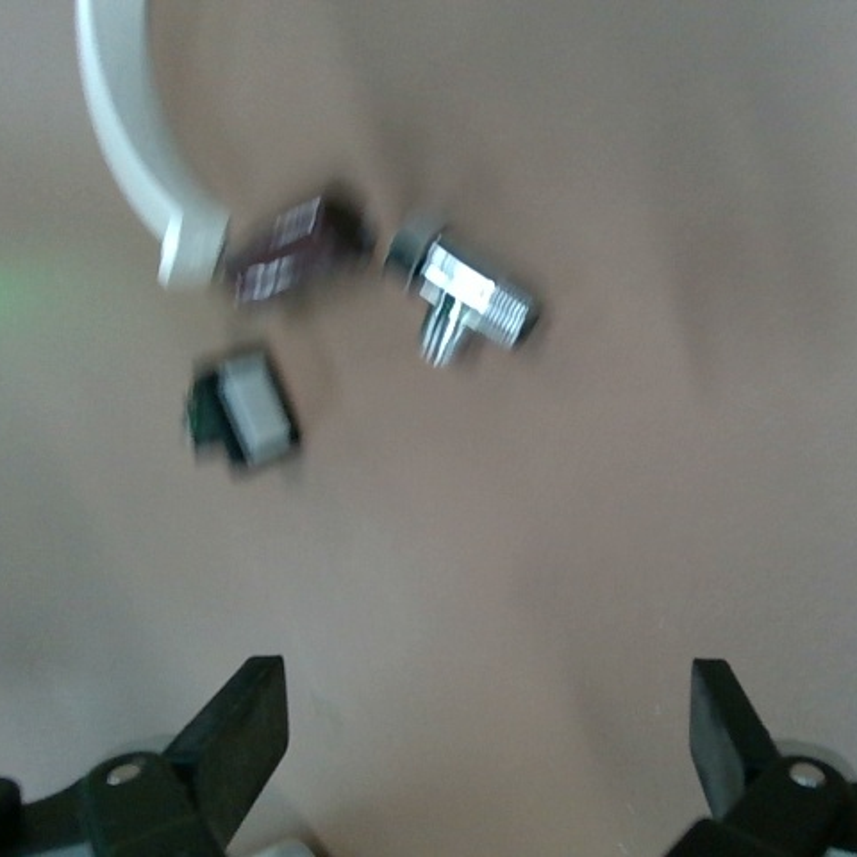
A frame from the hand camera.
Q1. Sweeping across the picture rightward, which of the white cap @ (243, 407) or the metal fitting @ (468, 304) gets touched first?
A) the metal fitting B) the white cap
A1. B)

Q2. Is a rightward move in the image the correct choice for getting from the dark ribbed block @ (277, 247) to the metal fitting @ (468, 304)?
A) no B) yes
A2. B)

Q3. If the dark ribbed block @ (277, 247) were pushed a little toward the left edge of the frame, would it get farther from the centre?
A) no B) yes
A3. B)

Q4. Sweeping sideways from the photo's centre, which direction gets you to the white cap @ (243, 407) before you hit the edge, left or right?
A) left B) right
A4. A)

